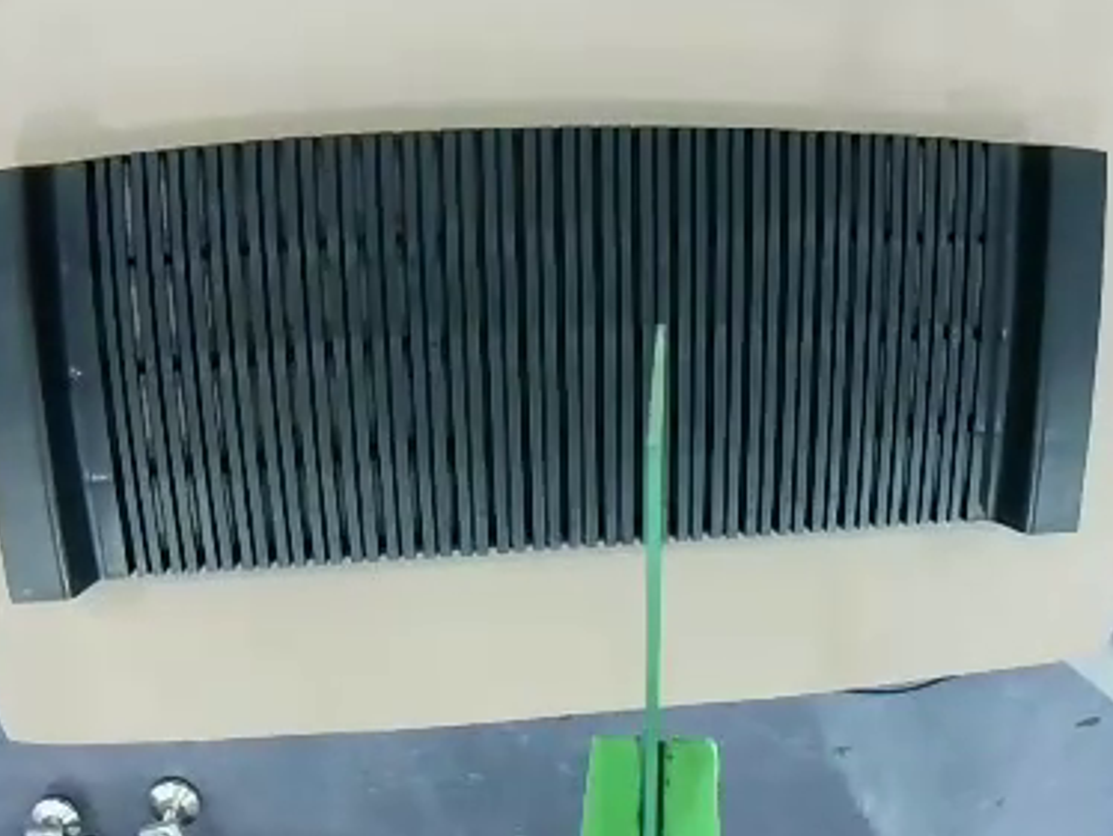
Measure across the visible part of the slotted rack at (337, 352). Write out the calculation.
Actual span ≈ 17.8 cm
Opposite edges: (527, 128), (556, 549)
Span in pixels = sqrt((556 - 527)^2 + (549 - 128)^2) = 422 px
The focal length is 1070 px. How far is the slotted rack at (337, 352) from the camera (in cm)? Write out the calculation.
Depth = focal length * actual span / span in pixels = 1070 * 17.8 / 422 = 45.1 cm
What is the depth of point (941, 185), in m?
0.44
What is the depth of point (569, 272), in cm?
42.5
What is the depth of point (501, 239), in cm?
41.7
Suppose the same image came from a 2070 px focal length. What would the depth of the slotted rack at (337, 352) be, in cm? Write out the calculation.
Depth = focal length * actual span / span in pixels = 2070 * 17.8 / 422 = 87.3 cm
